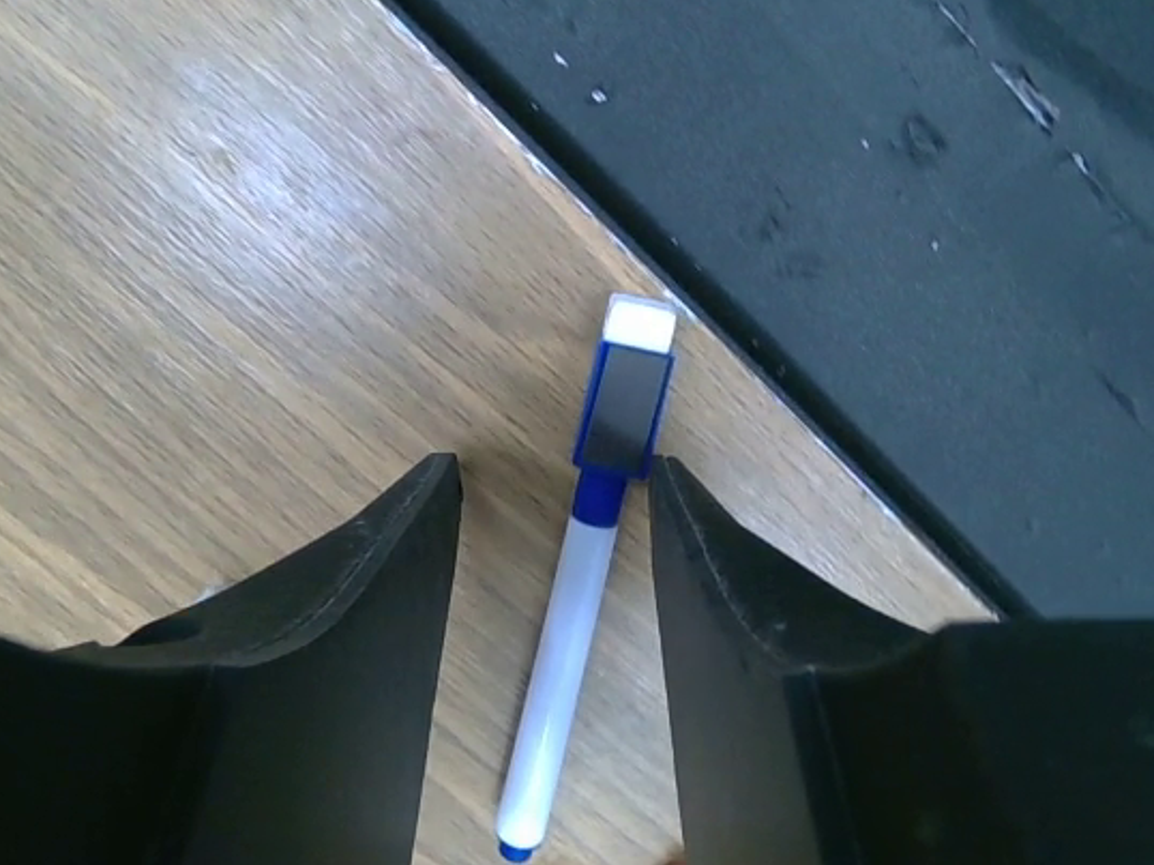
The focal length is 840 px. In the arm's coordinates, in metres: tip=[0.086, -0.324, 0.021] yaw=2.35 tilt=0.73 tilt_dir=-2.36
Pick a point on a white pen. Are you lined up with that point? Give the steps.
White pen: at (618, 428)
Where the gripper would land, going straight down: (555, 465)
Error right in the picture ≈ 0.012 m
Error up in the picture ≈ 0.008 m
Picture right, in the arm's axes = (cos(yaw), sin(yaw)) = (cos(2.35), sin(2.35)) = (-0.703, 0.711)
Picture up, in the arm's axes = (-sin(yaw), cos(yaw)) = (-0.711, -0.703)
Move = error right * picture right + error up * picture up = 0.012 * (-0.703, 0.711) + 0.008 * (-0.711, -0.703) = (-0.014, 0.003) m
New position = tip + move = (0.086, -0.324) + (-0.014, 0.003) = (0.072, -0.321) m
Length of the move = sqrt((-0.014)^2 + 0.003^2) = 0.014 m
Lined up (within 0.02 m)? 0.014 < 0.02, so yes
